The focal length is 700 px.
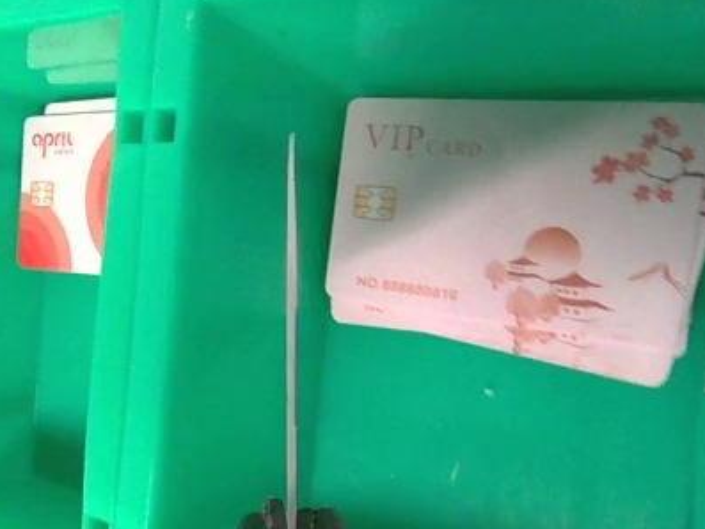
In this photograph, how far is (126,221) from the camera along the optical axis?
14.2 centimetres

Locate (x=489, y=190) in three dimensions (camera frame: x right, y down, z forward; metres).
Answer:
(0.033, -0.018, 0.174)

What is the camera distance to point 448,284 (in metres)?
0.179

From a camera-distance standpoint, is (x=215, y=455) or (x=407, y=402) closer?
(x=215, y=455)

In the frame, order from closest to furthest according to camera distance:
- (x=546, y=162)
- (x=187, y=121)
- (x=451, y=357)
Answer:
1. (x=187, y=121)
2. (x=546, y=162)
3. (x=451, y=357)

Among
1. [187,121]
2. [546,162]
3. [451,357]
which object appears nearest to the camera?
[187,121]

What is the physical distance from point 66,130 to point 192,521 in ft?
0.478

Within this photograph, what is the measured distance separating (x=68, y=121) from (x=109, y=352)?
4.70 inches

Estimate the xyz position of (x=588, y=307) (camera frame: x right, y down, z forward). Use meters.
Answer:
(0.054, 0.010, 0.168)

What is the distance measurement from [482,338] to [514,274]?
0.018 m

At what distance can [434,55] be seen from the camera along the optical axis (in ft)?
0.519

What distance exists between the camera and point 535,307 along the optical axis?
172 mm

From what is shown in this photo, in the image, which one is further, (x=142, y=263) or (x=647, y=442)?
(x=647, y=442)

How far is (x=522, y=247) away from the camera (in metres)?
0.172

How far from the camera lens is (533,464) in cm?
18.4

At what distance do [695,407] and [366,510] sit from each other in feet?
0.294

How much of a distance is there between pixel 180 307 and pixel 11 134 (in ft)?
0.460

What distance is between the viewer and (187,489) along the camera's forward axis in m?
0.146

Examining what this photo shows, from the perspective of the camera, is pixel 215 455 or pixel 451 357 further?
pixel 451 357

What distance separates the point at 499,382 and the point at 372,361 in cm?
3.5

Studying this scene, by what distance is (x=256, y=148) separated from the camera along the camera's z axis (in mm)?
159

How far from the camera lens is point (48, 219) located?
0.233 m

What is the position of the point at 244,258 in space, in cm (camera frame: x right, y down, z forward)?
(-2.5, -0.1, 15.9)
